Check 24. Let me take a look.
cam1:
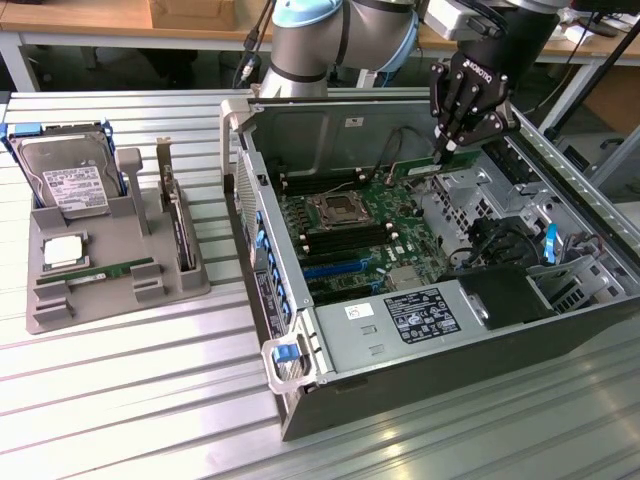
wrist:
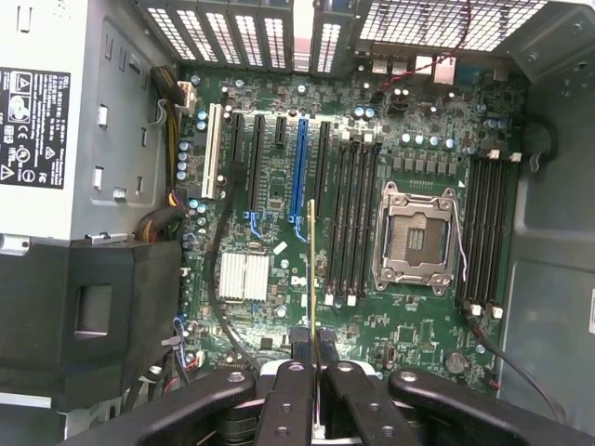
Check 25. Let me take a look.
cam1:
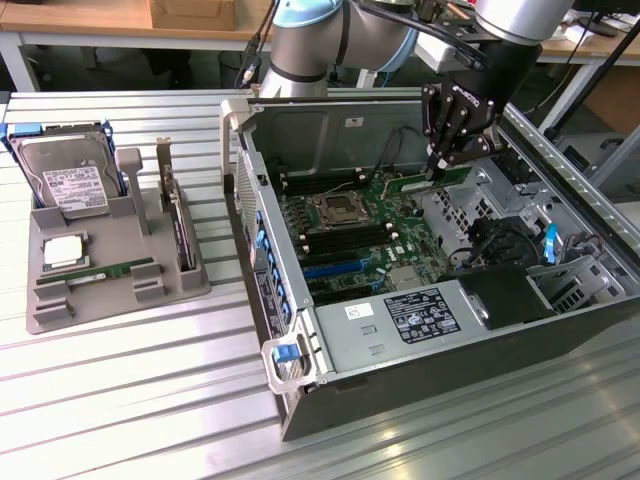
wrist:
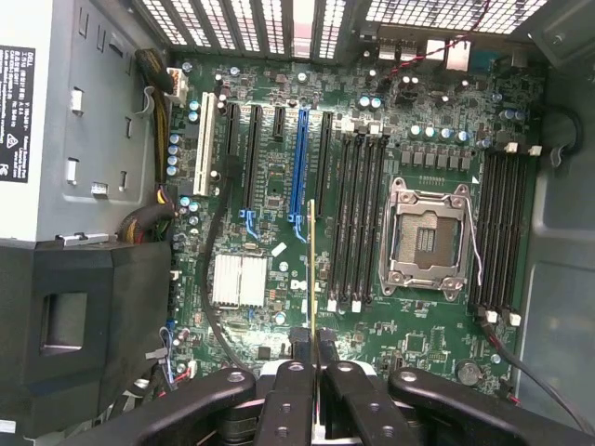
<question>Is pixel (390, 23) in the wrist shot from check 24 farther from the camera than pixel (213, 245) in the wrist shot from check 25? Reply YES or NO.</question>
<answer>NO.</answer>
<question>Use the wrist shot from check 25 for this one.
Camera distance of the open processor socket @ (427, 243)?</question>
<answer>Around 12.5 inches.</answer>
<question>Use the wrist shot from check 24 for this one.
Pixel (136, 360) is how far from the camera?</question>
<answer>Around 9.9 inches.</answer>
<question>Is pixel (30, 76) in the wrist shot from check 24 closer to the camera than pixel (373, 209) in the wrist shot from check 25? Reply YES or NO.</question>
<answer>YES.</answer>
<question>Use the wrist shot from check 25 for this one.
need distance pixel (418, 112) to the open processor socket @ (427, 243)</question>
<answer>Around 4.5 inches.</answer>
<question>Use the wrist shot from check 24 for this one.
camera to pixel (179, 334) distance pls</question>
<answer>Around 13.5 inches.</answer>
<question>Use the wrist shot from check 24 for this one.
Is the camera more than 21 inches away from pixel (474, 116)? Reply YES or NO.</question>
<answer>NO.</answer>
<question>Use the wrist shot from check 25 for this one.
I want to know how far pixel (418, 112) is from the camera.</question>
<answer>Around 12.5 inches.</answer>
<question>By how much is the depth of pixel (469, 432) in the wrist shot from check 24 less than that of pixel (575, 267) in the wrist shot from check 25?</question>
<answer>7.1 inches.</answer>
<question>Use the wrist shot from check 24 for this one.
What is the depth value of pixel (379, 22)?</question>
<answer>Around 11.0 inches.</answer>
